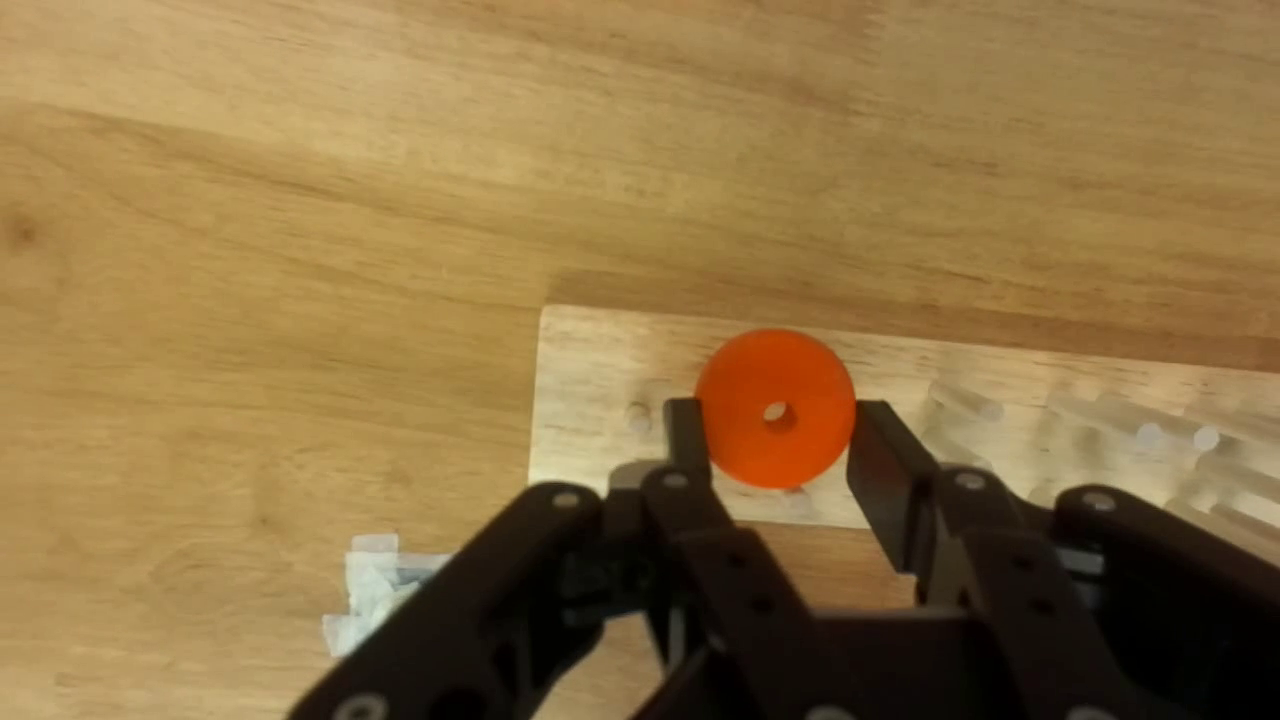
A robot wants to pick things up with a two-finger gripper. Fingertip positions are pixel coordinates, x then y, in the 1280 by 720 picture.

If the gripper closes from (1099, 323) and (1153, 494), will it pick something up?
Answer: Yes

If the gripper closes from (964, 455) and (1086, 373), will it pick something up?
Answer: No

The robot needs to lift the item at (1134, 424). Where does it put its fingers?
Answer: [[1099, 466], [1106, 360]]

